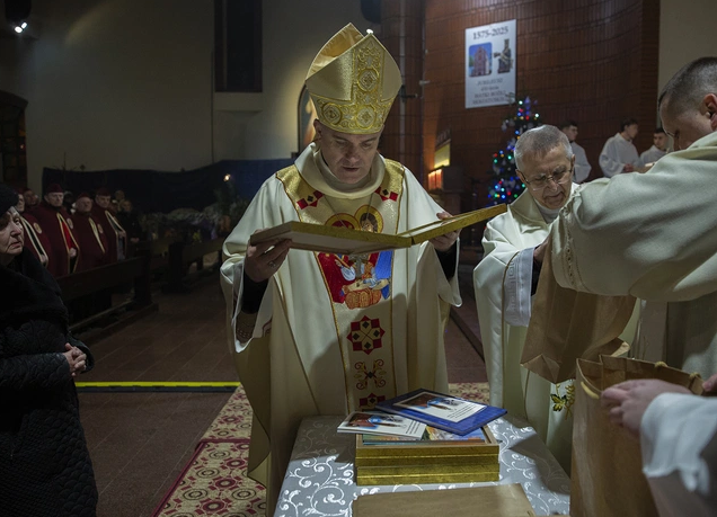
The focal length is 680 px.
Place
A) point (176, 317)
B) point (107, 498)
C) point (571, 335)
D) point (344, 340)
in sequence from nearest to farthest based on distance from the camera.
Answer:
point (571, 335)
point (344, 340)
point (107, 498)
point (176, 317)

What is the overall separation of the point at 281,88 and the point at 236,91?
99cm

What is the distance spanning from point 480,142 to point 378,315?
1131cm

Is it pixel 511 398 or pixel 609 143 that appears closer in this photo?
pixel 511 398

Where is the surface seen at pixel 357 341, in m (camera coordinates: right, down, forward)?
(0.00, 0.26, 2.10)

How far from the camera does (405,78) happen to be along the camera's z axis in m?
7.01

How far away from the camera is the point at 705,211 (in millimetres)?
1243

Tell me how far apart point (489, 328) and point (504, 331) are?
0.27 ft

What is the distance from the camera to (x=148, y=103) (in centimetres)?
1495

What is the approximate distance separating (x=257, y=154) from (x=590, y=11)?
7.44m

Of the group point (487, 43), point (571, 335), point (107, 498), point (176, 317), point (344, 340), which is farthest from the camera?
point (487, 43)

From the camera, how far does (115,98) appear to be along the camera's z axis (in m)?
15.0

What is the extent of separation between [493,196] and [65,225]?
6.70 meters

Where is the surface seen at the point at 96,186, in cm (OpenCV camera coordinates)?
(-571, -157, 1483)

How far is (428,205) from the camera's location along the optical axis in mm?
2230

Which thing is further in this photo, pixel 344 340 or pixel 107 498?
pixel 107 498

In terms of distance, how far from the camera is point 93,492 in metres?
2.36

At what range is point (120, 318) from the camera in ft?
25.7

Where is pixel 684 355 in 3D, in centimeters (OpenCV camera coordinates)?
(69, 20, 142)

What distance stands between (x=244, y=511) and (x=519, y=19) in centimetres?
1102

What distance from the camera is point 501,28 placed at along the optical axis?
1233cm

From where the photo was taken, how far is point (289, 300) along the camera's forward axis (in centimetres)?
206
